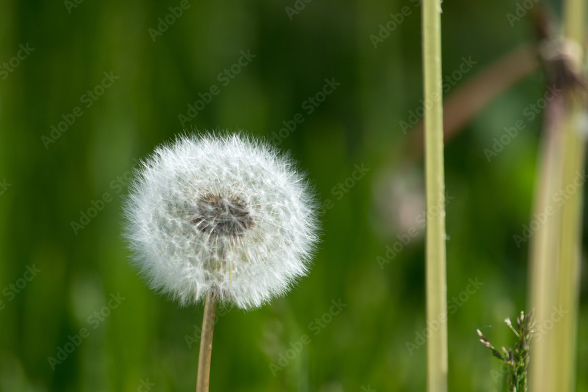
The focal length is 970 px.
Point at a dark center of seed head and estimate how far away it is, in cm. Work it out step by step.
Pixel: (222, 215)
Opposite edges: (196, 211), (253, 222)
Span in pixels = sqrt((253 - 196)**2 + (222 - 211)**2) = 58 px
Actual span ~ 1.3 cm
Distance = focal length * actual span / span in pixels = 970 * 1.3 / 58 = 21.7 cm
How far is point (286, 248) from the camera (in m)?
0.23
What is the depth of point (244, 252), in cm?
22.1
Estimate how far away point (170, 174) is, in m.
0.22
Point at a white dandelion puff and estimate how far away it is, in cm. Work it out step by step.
Pixel: (222, 220)
Opposite edges: (128, 199), (316, 241)
Span in pixels = sqrt((316 - 128)**2 + (241 - 199)**2) = 193 px
Actual span ~ 4.5 cm
Distance = focal length * actual span / span in pixels = 970 * 4.5 / 193 = 22.6 cm
